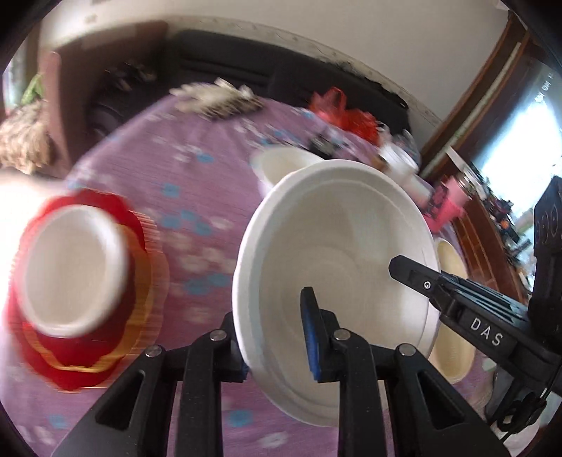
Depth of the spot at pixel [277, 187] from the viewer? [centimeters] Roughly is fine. About 9 cm from the camera.
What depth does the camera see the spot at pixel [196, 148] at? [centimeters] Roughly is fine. Close to 32 cm.
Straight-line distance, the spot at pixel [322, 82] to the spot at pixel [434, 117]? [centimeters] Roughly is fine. About 107 cm apart.
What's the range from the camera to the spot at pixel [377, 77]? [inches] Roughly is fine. It's about 46 in away.
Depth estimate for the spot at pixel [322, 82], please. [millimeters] 1077 mm.
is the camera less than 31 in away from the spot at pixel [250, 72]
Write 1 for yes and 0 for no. 0
